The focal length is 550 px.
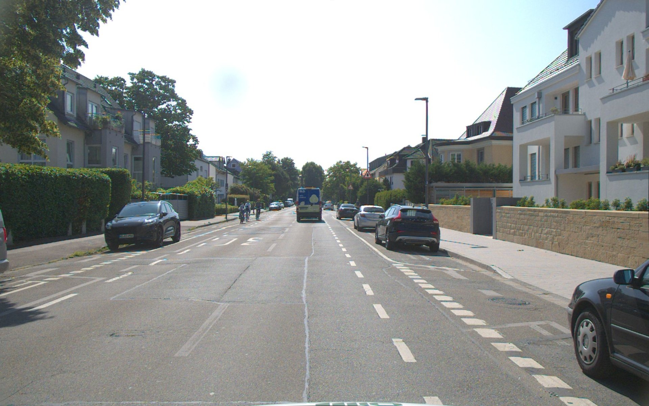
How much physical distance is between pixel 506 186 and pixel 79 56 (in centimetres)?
3057

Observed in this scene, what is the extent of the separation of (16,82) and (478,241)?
53.3ft

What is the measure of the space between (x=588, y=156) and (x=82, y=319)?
994 inches

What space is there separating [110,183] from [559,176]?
22400 mm

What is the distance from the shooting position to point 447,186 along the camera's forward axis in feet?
123

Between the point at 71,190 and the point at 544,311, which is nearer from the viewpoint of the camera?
the point at 544,311

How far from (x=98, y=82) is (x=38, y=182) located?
1566 inches

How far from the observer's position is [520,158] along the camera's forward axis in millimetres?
31404

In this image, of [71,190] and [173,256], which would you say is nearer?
[173,256]

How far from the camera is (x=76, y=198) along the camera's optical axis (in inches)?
939

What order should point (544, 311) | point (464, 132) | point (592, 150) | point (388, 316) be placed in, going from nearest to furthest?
point (388, 316)
point (544, 311)
point (592, 150)
point (464, 132)

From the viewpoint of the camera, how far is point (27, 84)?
15.5 meters

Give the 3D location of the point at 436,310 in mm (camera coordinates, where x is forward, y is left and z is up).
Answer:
(7961, -1550, -1542)

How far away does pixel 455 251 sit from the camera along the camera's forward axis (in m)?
17.5

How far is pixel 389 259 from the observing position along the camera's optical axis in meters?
15.0

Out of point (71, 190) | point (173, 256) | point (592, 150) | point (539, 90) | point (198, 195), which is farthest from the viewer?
point (198, 195)

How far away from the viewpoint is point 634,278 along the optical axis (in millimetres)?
4366

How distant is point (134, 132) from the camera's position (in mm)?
47343

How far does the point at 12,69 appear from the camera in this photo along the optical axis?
43.8 ft

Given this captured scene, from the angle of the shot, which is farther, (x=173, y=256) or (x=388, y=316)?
(x=173, y=256)

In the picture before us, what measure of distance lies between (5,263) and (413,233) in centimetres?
1183

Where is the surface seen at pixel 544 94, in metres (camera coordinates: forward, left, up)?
(31.66, -12.43, 5.83)

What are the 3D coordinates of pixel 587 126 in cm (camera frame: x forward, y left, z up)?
(2675, -1265, 344)
